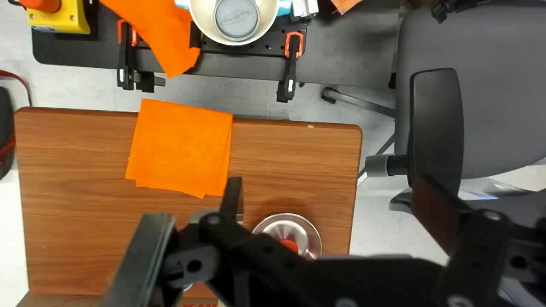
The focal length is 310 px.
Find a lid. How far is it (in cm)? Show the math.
Location: (230, 27)
Edge pixels: (214, 20), (259, 20)
Apparent span = 259 - 214 = 45 px
True span ~ 7.0 cm
Depth = focal length * true span / apparent span = 310 * 7.0 / 45 = 48.2 cm
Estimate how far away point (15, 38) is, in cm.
117.9
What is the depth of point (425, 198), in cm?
14.9
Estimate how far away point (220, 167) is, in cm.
55.3
